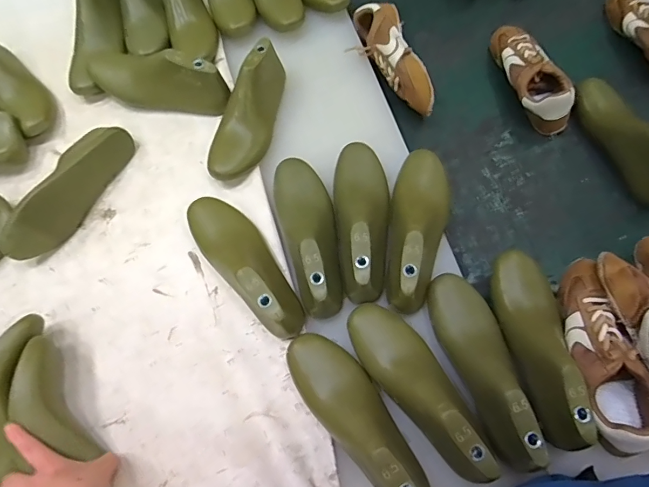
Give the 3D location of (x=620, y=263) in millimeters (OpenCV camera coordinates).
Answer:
(367, 25, 512)

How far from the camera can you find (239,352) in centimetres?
57.3

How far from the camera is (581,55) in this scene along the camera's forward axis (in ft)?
2.627

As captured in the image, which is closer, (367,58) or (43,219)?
(43,219)

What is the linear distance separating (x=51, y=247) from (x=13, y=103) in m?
0.271

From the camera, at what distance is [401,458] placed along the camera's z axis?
448 millimetres

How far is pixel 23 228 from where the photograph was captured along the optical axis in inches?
23.42

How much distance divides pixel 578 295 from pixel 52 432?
0.654 m

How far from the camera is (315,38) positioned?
74.4 centimetres

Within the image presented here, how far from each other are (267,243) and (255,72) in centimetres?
25.8

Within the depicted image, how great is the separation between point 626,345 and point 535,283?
0.385ft

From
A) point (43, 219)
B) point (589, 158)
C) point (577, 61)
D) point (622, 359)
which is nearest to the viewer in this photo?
point (622, 359)

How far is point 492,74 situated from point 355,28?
0.859ft

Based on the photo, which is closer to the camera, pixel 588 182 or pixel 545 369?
pixel 545 369

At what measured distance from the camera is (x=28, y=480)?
0.476m

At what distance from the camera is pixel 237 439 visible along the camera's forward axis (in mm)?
529

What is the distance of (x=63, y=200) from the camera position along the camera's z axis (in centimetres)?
63.1

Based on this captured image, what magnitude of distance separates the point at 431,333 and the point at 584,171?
15.40 inches

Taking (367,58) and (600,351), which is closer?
(600,351)

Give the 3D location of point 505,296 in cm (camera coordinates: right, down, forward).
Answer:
(23.5, 6.8, 53.9)

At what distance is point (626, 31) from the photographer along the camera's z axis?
0.750m

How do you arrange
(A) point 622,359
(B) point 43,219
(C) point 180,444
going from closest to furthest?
(A) point 622,359 < (C) point 180,444 < (B) point 43,219

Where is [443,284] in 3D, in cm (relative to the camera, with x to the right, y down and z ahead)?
(15.5, 5.3, 54.7)
